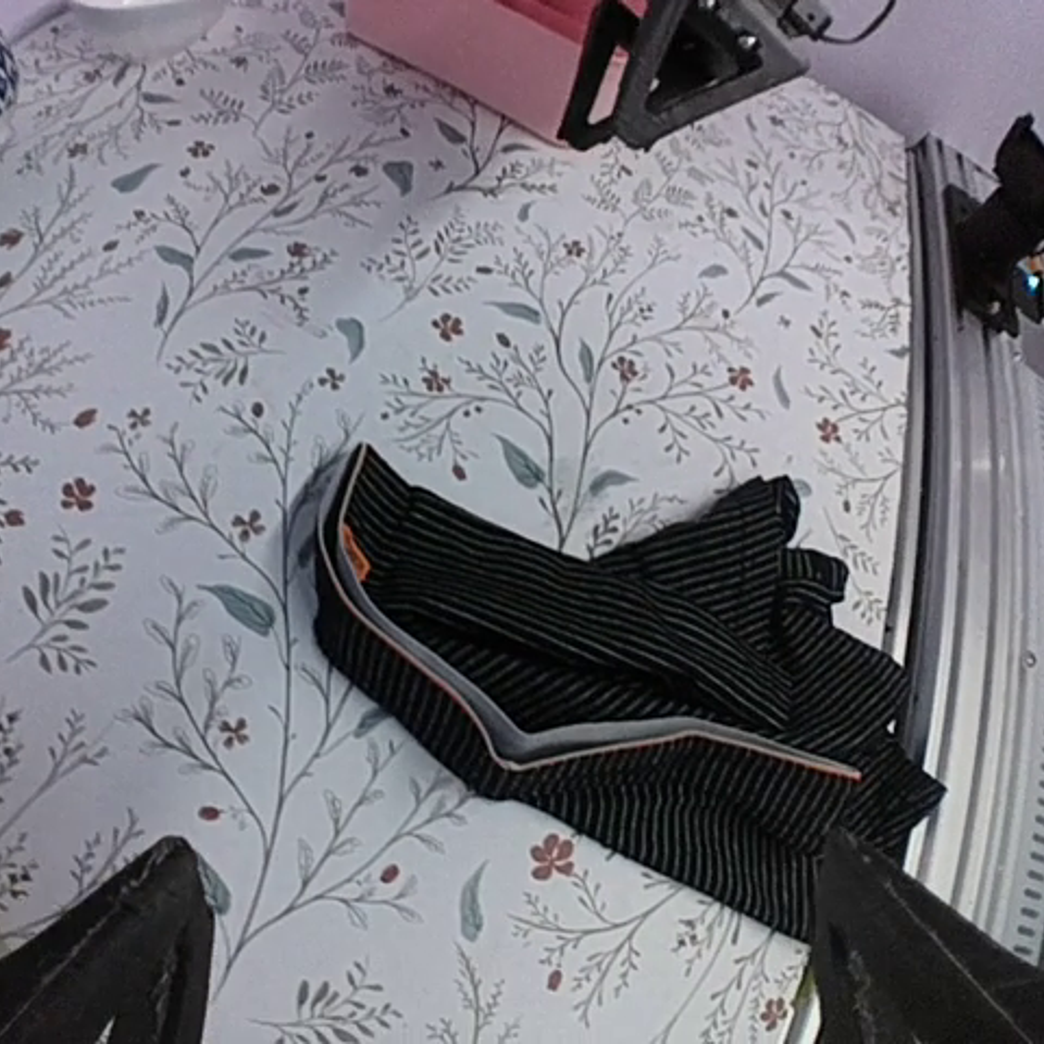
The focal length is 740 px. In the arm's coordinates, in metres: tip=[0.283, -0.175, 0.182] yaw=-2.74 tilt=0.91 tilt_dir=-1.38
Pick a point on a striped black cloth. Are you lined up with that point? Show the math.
Striped black cloth: pixel (666, 694)
Where the gripper would land if it went straight down: (383, 852)
Error right in the image ≈ 0.111 m
Error up in the image ≈ 0.064 m
Image right, in the arm's axes = (cos(yaw), sin(yaw)) = (cos(-2.74), sin(-2.74)) = (-0.920, -0.391)
Image up, in the arm's axes = (-sin(yaw), cos(yaw)) = (0.391, -0.920)
Move = error right × image right + error up × image up = 0.111 × (-0.920, -0.391) + 0.064 × (0.391, -0.920) = (-0.077, -0.102) m
Target = tip + move = (0.283, -0.175) + (-0.077, -0.102) = (0.206, -0.277) m
Distance to move = √((-0.077)² + (-0.102)²) = 0.128 m
Lined up (within 0.02 m)? 0.128 ≥ 0.02, so no
